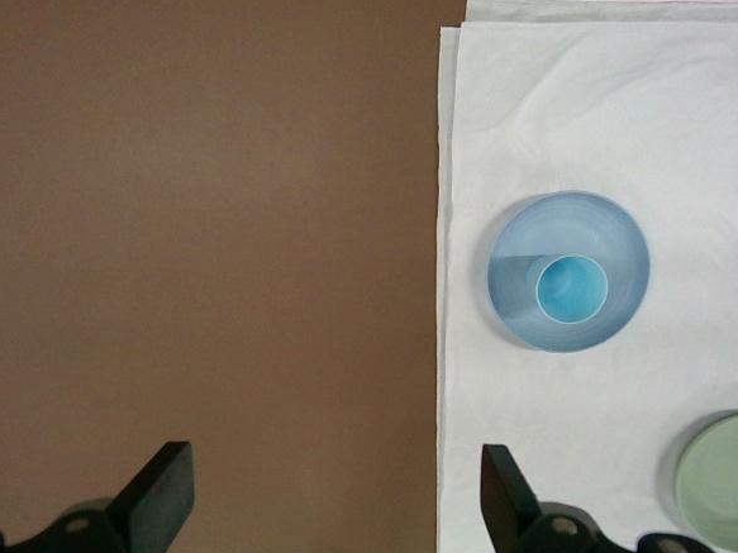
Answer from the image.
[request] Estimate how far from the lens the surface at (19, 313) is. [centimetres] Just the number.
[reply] 63.5
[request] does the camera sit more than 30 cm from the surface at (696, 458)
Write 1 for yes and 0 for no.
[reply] 1
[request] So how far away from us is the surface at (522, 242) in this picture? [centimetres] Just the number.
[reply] 60.7
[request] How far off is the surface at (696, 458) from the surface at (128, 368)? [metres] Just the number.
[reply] 0.757
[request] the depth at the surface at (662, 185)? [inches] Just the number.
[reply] 23.5
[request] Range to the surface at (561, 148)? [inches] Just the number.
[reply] 23.4
